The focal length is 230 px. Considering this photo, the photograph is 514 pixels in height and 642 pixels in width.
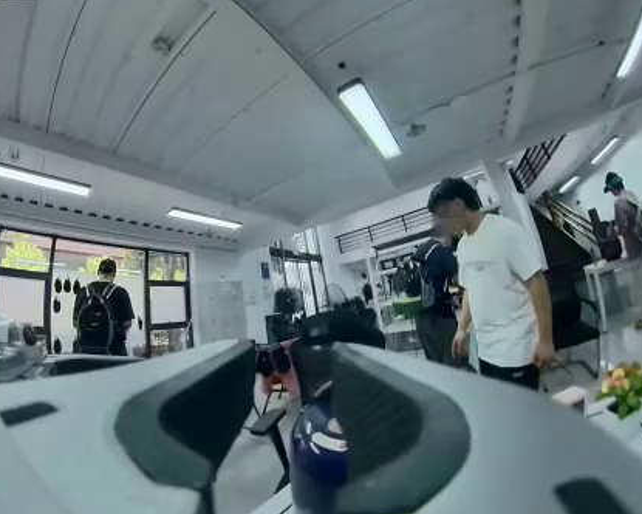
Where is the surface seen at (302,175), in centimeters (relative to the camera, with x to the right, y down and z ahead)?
(-23.7, -108.1, 298.0)

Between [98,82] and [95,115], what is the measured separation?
1.221 feet

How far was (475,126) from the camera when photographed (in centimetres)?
250.4

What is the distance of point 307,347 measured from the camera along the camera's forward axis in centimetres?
124.7

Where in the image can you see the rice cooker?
(319,463)

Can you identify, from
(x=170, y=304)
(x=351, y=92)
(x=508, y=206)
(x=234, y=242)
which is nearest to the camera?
(x=351, y=92)

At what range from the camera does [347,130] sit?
7.482 ft

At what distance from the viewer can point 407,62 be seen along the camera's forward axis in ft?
5.023

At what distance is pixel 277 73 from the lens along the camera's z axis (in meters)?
1.444

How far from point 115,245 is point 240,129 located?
10.562ft

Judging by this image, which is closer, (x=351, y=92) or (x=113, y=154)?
(x=351, y=92)

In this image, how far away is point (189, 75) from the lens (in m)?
1.238

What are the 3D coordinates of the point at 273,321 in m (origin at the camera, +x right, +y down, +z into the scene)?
(-1.012, 1.399, 4.927)

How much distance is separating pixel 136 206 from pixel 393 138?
11.582 feet

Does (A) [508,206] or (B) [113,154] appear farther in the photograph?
(A) [508,206]

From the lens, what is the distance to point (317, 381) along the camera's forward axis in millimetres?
1185

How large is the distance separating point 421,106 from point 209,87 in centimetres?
205.0

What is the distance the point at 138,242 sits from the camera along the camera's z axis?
3.430 meters
